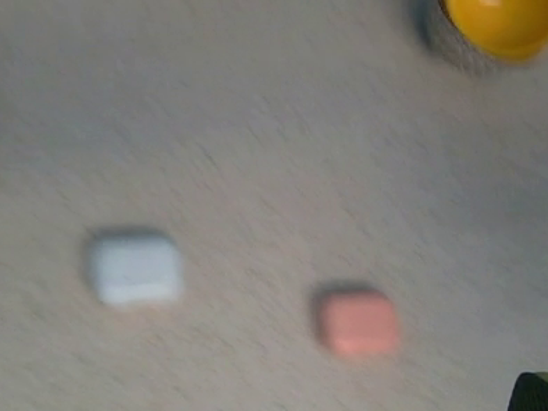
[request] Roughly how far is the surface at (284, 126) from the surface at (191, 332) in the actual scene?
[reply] about 0.190 m
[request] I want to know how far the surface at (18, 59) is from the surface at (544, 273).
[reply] about 0.476 m
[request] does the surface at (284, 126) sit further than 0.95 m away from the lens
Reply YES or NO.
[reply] NO
